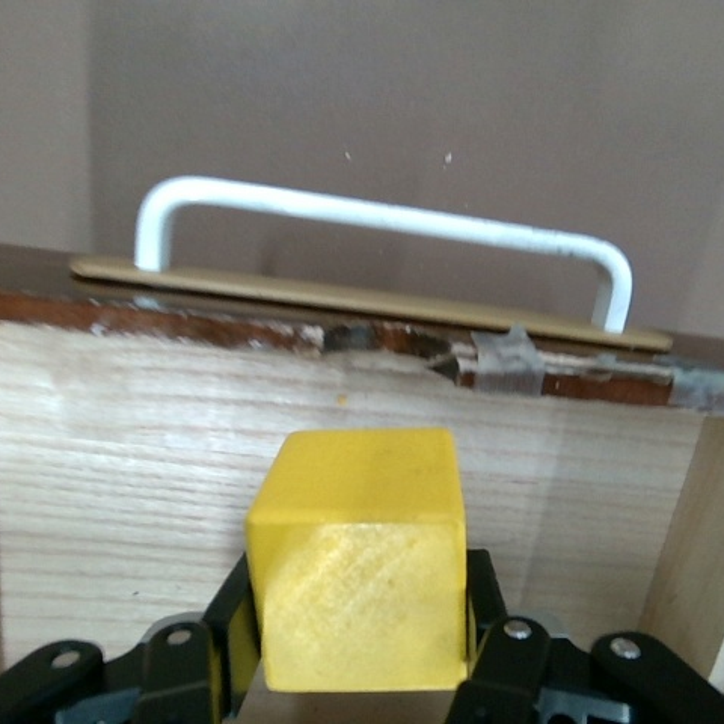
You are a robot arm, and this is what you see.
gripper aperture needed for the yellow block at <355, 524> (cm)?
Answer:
4.9 centimeters
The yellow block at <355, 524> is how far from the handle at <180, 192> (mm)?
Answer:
115 millimeters
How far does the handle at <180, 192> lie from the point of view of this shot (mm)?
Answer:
177 millimeters
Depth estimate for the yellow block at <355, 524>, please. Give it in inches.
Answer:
5.1 inches
